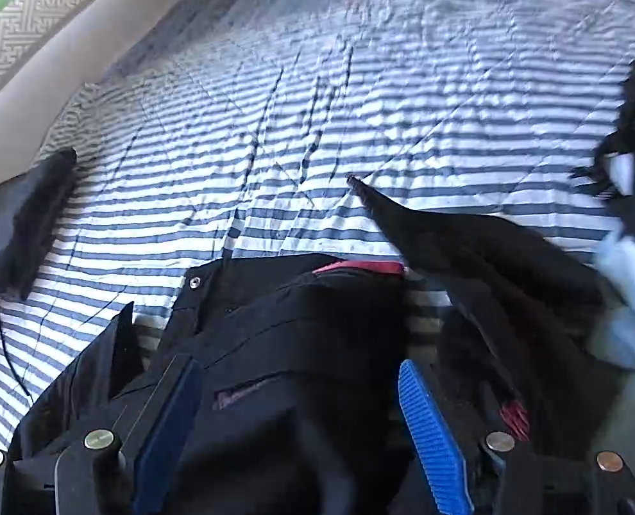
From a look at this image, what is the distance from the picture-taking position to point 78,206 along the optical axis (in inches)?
22.90

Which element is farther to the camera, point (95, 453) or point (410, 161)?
point (410, 161)

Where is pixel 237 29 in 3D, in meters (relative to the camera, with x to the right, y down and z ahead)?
(-0.172, -0.501, 0.746)

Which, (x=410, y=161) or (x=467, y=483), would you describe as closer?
(x=467, y=483)

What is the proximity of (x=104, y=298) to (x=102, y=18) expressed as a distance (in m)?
0.928

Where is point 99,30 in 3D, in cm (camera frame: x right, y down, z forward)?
(-62.3, -65.6, 86.5)

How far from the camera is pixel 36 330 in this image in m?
0.464

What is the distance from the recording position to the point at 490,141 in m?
0.360

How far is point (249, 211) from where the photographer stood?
423 millimetres

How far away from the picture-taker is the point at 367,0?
0.624 metres

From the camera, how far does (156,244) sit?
453 mm

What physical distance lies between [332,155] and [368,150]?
1.62 inches

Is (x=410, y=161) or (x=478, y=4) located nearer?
(x=410, y=161)

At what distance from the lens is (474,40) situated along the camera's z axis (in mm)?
452

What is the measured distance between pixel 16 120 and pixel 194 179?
0.628 metres

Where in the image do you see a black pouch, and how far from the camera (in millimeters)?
[8, 226], 492 millimeters

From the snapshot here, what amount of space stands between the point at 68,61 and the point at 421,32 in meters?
0.889

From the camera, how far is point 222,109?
0.563m
